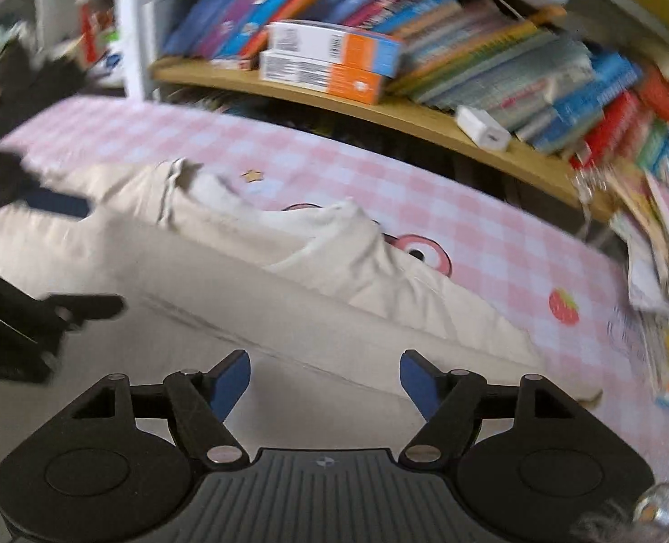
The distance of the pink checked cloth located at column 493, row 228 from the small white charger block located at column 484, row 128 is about 11 centimetres.
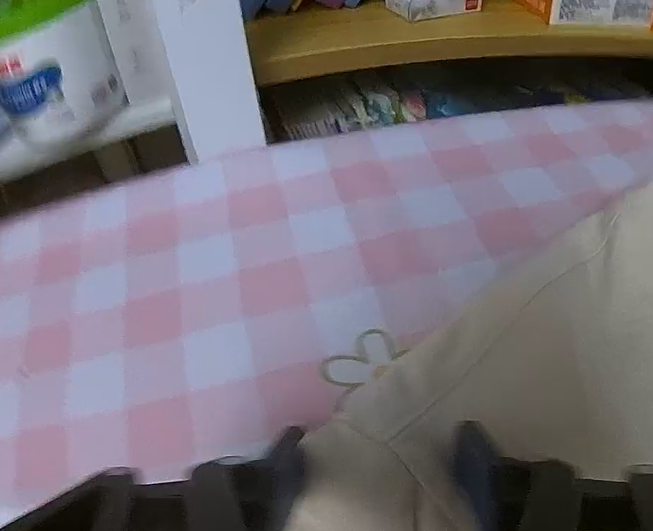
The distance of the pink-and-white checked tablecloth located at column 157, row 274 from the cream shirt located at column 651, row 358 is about 20 centimetres.
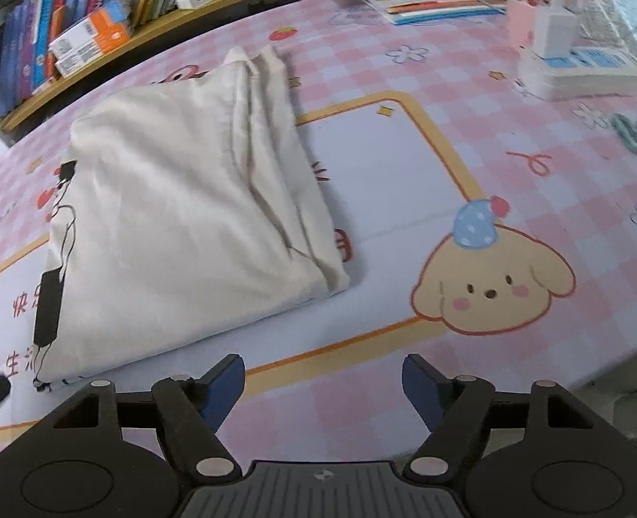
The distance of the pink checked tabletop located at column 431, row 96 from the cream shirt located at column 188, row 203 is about 22 centimetres.
